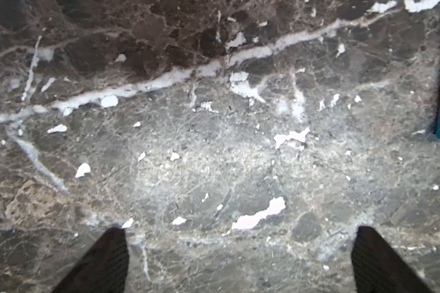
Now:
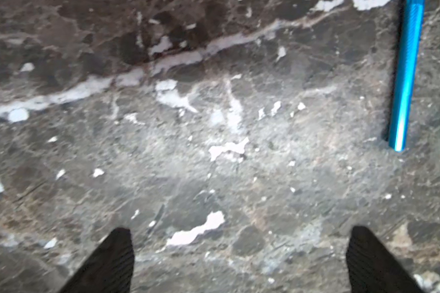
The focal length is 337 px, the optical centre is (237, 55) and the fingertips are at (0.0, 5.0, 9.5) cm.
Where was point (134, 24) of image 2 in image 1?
[215, 21]
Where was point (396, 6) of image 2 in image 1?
out of view
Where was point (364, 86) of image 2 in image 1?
[414, 82]
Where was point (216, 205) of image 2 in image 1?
[278, 190]
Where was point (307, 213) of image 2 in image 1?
[361, 201]
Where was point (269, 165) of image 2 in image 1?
[327, 154]
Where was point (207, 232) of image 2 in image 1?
[269, 218]
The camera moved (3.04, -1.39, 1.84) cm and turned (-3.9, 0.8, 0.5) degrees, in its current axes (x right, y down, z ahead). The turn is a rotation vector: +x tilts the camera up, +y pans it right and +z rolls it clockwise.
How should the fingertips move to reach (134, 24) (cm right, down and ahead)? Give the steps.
Match in image 1: (215, 21)
Lens distortion: small
With the camera's turn undone = (215, 21) rotated by (3.9, -0.8, -0.5) degrees = (210, -2)
Disparity in x = 210 − 134 = 76 px
Pixels from centre = 210 − 237 = -27 px
Depth = (focal length × move right − pixels from centre × move ahead) / disparity = (337 × 3.04 − (-27) × 1.84) / 76 = (1024.48 − (-49.68)) / 76 = 1074.16 / 76 = 14.1 cm
Right of the camera = (x − centre x) × depth / focal length = (134 − 237) × 14.1 / 337 = -4.3 cm
Down from the camera = (y − centre y) × depth / focal length = (24 − 55) × 14.1 / 337 = -1.3 cm
Offset = (right, down, depth) − fingertips = (-4.3, -1.3, 14.1) − (0.0, 5.0, 9.5) = (-4.3, -6.3, 4.6) cm
Between the fingers? no
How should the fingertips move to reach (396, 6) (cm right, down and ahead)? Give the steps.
Match in image 1: out of view, so can't triangulate
Estimated depth ≈ 15.6 cm
Right of the camera ≈ 7.4 cm
Down from the camera ≈ -2.1 cm
Offset = (right, down, depth) − fingertips = (7.4, -2.1, 15.6) − (0.0, 5.0, 9.5) = (7.4, -7.1, 6.1) cm
Between the fingers? no
